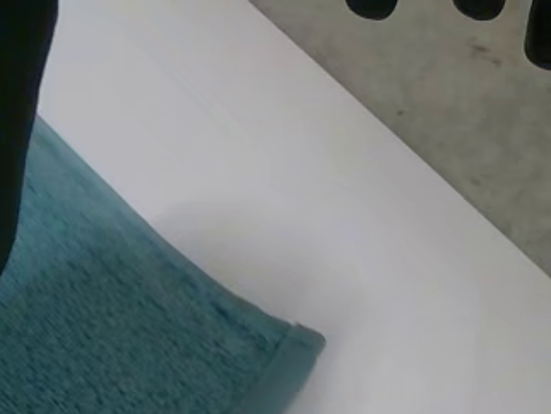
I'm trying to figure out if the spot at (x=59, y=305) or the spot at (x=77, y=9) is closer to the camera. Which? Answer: The spot at (x=59, y=305).
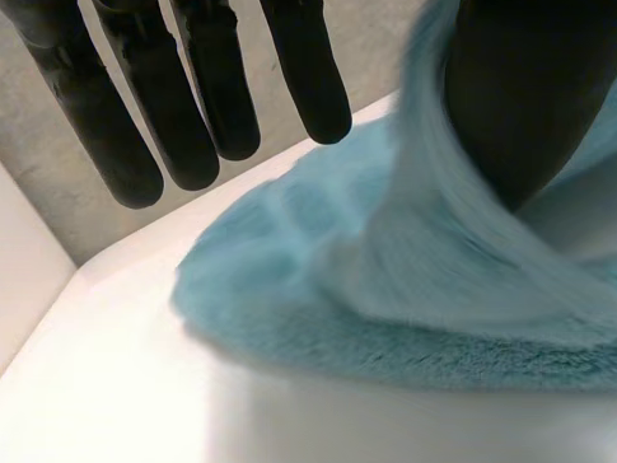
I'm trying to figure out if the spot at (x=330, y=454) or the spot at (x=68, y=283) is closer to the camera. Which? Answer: The spot at (x=330, y=454).
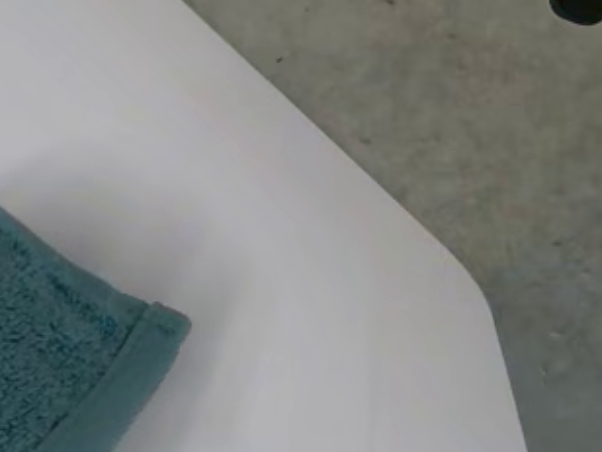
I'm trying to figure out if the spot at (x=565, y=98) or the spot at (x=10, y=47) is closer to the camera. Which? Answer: The spot at (x=10, y=47).
